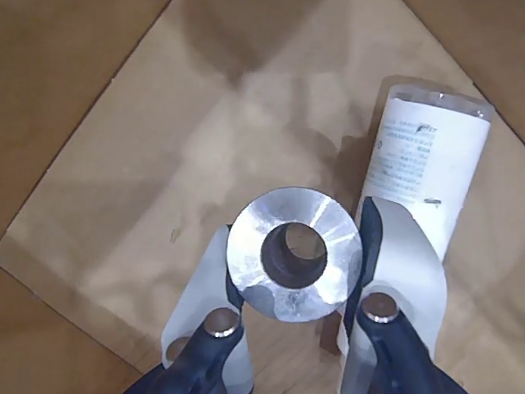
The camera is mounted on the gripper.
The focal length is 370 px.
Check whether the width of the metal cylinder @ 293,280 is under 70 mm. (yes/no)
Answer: yes
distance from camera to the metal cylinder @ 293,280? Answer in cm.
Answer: Roughly 10.2 cm.
